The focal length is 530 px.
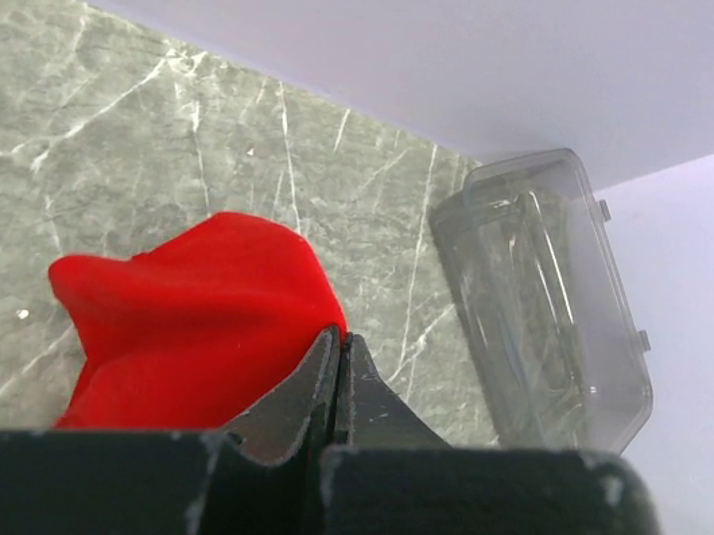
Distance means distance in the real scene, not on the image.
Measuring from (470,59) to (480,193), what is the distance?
0.234 metres

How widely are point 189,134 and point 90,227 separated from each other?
13.0cm

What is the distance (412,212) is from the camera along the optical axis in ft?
2.185

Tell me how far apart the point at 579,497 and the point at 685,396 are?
88.4cm

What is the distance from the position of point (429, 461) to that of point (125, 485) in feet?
0.061

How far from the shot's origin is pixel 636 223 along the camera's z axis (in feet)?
2.787

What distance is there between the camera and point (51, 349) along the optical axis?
392 mm

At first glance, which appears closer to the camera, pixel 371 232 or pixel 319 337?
pixel 319 337

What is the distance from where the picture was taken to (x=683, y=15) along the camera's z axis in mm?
503

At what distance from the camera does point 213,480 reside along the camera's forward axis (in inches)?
1.46

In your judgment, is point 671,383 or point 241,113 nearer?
point 241,113

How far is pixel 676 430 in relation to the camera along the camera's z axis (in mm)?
761

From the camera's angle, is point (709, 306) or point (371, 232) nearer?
point (371, 232)

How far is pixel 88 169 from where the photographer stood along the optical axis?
1.424 feet

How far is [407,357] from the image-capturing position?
2.009 ft

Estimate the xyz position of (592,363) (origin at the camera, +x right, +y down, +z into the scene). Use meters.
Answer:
(0.378, 0.154, 0.834)

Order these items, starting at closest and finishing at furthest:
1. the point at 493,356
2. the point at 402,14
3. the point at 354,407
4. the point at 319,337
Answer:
the point at 354,407 < the point at 319,337 < the point at 402,14 < the point at 493,356

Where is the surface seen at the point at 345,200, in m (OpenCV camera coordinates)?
(-0.013, -0.076, 0.600)

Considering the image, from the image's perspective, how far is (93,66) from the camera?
45.3cm

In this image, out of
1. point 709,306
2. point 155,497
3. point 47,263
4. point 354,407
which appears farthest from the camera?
point 709,306

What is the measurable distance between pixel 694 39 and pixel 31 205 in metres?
0.637

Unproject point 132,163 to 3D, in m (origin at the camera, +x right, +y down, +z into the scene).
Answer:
(-0.193, -0.089, 0.458)

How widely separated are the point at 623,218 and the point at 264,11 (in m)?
0.668
